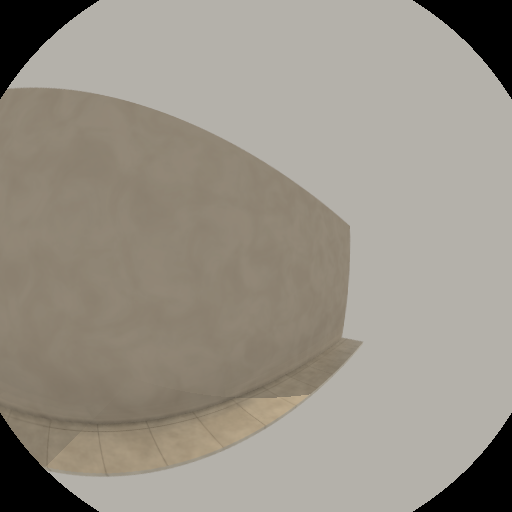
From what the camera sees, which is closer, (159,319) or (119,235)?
(119,235)

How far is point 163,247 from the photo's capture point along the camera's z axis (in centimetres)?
105.6

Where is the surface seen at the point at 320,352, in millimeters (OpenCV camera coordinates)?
(1059, 1585, 2551)

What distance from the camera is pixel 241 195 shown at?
1.50 meters

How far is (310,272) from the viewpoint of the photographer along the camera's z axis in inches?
88.35

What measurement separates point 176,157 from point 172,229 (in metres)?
0.54

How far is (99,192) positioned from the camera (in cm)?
74.7

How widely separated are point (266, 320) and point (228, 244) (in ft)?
2.74

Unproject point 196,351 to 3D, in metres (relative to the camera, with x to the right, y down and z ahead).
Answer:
(-0.447, 0.717, 1.178)

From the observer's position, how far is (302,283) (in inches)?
83.20

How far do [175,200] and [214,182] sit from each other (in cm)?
36.3

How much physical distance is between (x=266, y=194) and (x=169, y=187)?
0.95 m

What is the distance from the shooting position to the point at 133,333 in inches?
34.76

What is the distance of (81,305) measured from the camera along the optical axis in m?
0.67

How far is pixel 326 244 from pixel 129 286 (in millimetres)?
2516

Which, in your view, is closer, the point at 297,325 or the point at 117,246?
the point at 117,246

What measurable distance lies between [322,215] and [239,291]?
1787 mm

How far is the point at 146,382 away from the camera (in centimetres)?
88.1

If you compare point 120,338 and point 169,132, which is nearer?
point 120,338

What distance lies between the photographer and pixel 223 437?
2.737 ft

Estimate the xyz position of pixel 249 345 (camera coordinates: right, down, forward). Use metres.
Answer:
(-0.060, 0.827, 1.532)
